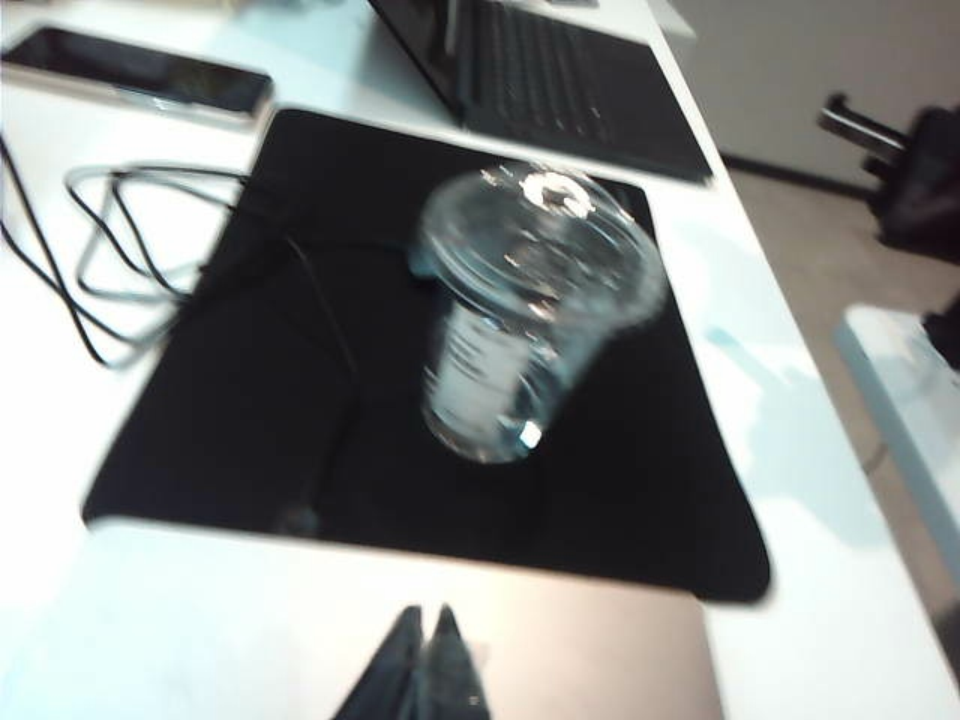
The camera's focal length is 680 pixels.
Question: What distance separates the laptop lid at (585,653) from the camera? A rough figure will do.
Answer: 245 mm

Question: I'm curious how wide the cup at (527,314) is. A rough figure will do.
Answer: 116 mm

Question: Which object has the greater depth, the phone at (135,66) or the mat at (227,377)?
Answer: The phone

